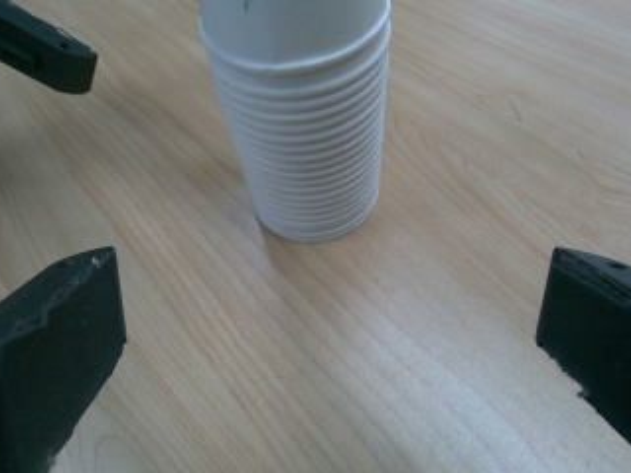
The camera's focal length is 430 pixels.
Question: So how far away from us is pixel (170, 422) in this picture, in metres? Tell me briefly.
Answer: In camera coordinates, pixel (170, 422) has a depth of 0.185 m.

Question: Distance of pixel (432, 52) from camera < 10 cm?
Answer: No.

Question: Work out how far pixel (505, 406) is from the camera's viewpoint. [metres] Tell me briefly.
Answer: In this image, the depth of pixel (505, 406) is roughly 0.180 m.

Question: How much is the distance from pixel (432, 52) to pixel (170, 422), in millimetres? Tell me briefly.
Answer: The 3D distance between pixel (432, 52) and pixel (170, 422) comes to 288 mm.

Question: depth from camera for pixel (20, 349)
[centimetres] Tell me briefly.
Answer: Pixel (20, 349) appears at a camera distance of 5.7 cm.

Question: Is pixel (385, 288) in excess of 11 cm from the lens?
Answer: Yes.

